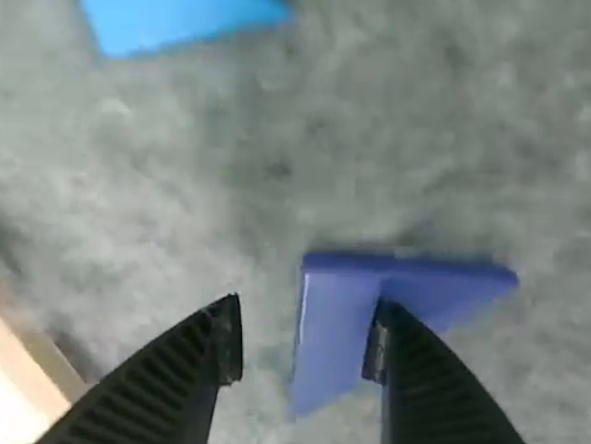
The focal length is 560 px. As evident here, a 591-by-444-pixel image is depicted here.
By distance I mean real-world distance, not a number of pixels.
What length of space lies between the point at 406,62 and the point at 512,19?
19mm

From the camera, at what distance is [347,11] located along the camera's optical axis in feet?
0.332

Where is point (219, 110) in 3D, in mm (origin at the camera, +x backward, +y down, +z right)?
(-111, -22, -15)

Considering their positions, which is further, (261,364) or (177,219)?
(261,364)

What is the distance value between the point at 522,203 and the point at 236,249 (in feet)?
0.205

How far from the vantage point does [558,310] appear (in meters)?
0.133

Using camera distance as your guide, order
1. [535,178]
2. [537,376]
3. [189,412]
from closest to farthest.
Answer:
[189,412]
[535,178]
[537,376]

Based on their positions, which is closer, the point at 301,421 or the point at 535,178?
the point at 535,178

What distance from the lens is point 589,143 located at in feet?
0.371

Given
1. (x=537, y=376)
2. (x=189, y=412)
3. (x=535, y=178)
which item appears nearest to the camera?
(x=189, y=412)

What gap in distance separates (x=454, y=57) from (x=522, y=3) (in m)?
0.014

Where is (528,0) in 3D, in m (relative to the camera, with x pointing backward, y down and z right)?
(-0.100, -0.039, 0.041)

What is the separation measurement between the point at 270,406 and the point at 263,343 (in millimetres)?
22

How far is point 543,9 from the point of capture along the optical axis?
0.101 m

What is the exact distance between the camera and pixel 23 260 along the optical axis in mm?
130

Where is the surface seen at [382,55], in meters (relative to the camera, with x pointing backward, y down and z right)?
(-0.105, -0.031, 0.016)

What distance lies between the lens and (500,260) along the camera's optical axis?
127mm

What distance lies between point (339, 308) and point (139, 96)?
64mm

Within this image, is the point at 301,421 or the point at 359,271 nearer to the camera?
the point at 359,271

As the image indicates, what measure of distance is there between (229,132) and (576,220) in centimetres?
7.6

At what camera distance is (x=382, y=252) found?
127mm

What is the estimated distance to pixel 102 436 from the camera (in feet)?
0.278

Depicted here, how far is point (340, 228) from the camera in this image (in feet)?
0.406
